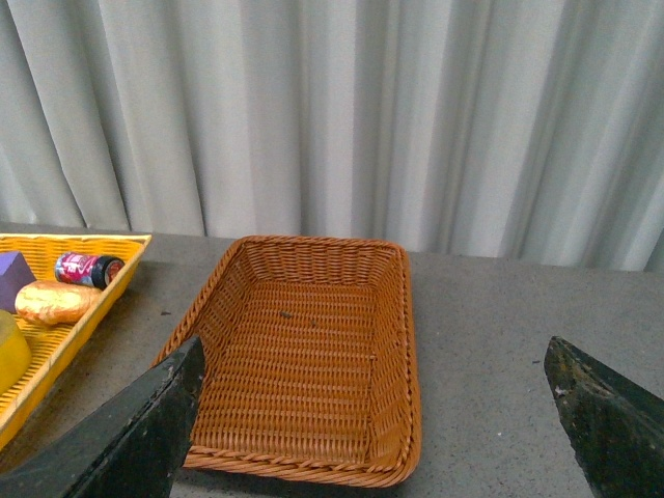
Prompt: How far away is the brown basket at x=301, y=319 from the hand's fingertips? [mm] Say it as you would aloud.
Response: Four hundred thirty-one millimetres.

